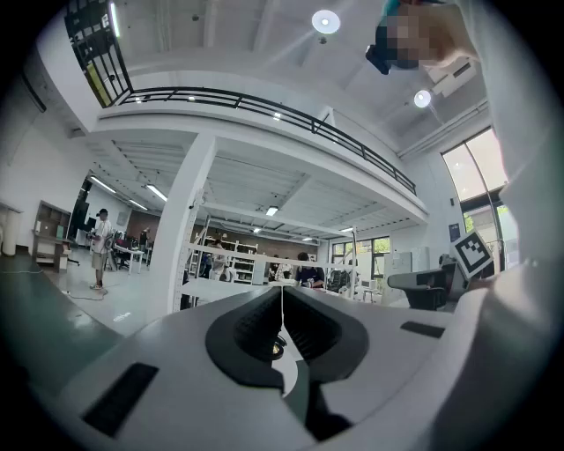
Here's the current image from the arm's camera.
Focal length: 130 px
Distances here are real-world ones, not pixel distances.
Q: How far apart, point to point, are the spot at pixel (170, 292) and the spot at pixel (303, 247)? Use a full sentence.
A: The distance separating the spot at pixel (170, 292) and the spot at pixel (303, 247) is roughly 4.84 m.
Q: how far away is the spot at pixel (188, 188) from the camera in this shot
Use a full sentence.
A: The z-distance from the camera to the spot at pixel (188, 188) is 1.07 m.
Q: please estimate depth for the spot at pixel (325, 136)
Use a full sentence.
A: The spot at pixel (325, 136) appears at a camera distance of 2.16 m.
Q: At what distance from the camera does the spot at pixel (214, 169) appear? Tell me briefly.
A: The depth of the spot at pixel (214, 169) is 2.31 m.
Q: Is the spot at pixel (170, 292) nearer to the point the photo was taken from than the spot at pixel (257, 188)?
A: Yes.
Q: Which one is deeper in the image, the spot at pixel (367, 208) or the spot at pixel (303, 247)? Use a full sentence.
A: Between the spot at pixel (303, 247) and the spot at pixel (367, 208), the object deeper in the scene is the spot at pixel (303, 247).
